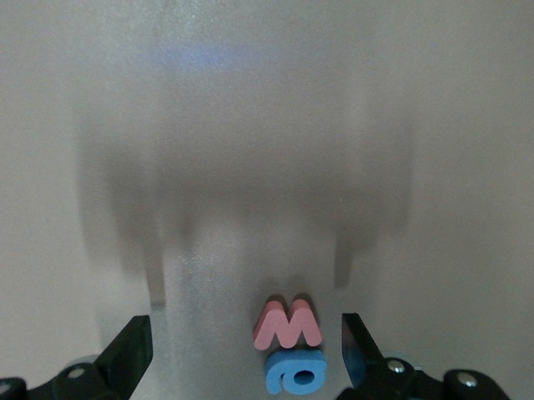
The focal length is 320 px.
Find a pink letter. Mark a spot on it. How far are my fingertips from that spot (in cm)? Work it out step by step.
Where the fingertips would meet: pixel (247, 318), depth ≈ 16.4 cm
Pink letter: pixel (273, 321), depth ≈ 16.5 cm
Forward = object depth − fingertip depth = 16.5 − 16.4 = 0.1 cm
Right of the fingertips ≈ 1.3 cm
Down from the fingertips ≈ 0.2 cm
Total distance = √(forward² + right² + down²) = √(0.1² + 1.3² + 0.2²) = 1.3 cm
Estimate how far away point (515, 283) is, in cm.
18.4
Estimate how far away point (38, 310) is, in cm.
15.7
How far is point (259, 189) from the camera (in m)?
0.152
